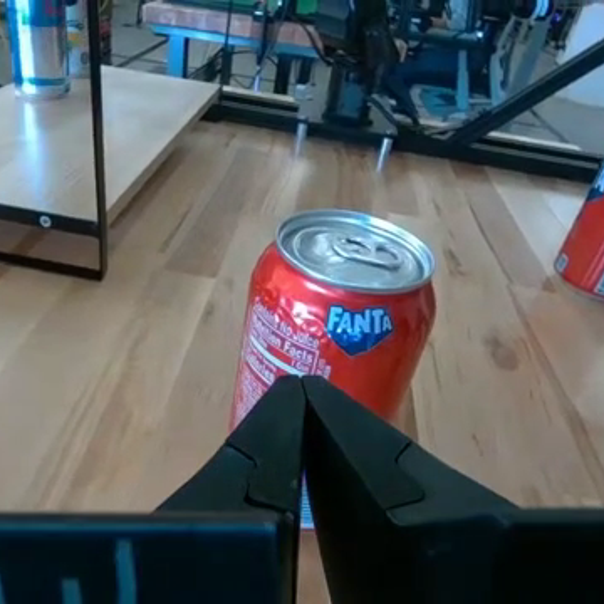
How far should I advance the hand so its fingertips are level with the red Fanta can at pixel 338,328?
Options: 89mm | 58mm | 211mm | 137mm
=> 58mm
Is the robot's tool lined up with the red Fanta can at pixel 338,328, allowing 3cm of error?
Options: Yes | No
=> Yes
